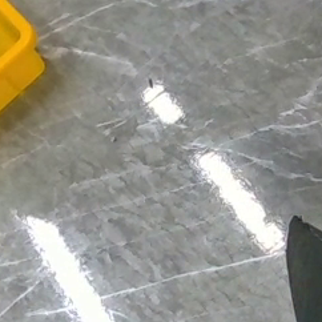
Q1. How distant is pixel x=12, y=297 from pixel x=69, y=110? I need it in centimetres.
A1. 18.3 centimetres

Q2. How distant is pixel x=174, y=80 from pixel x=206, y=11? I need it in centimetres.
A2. 8.0 centimetres

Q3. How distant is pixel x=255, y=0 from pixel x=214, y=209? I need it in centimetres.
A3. 20.9 centimetres

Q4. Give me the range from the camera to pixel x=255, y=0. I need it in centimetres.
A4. 50.3 centimetres

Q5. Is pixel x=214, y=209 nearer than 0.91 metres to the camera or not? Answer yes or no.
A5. yes

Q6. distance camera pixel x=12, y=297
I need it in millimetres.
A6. 458 millimetres

